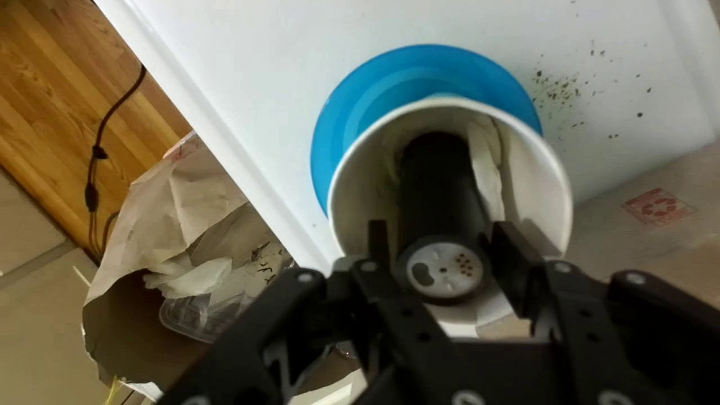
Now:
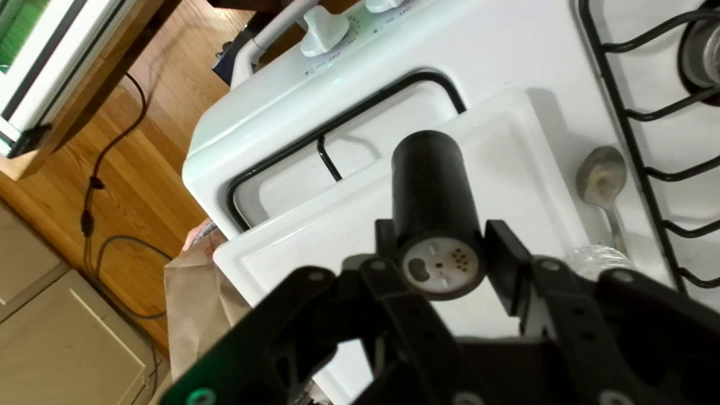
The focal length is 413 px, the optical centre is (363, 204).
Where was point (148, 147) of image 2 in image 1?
[150, 110]
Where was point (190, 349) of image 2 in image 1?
[126, 232]
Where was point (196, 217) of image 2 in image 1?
hidden
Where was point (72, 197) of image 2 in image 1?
[77, 170]
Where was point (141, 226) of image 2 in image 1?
hidden
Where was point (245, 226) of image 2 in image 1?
out of view
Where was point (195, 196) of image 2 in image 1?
out of view
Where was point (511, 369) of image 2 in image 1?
on the gripper
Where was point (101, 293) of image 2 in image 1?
hidden
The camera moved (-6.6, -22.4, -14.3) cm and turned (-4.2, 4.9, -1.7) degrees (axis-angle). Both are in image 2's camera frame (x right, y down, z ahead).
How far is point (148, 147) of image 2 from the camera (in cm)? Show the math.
Match in image 1: (150, 110)
Lens distortion: small
Corrected for the turn = (150, 110) rotated by (4.2, -4.9, 1.7) degrees = (102, 65)
Parallax in y = 65 - 147 = -82 px
Pixels from centre = 65 - 204 = -139 px
Depth = (focal length × move down - pixels from centre × move ahead) / parallax = (413 × (-22.4) - (-139) × (-14.3)) / (-82) = (-9251.2 - 1987.7) / (-82) = -11238.9 / (-82) = 137.1 cm
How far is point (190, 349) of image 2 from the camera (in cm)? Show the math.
Match in image 1: (126, 232)
Lens distortion: small
Corrected for the turn = (126, 232) rotated by (4.2, -4.9, 1.7) degrees = (77, 194)
Parallax in y = 194 - 349 = -155 px
Pixels from centre = 194 - 204 = -10 px
Depth = (focal length × move down - pixels from centre × move ahead) / parallax = (413 × (-22.4) - (-10) × (-14.3)) / (-155) = (-9251.2 - 143) / (-155) = -9394.2 / (-155) = 60.6 cm
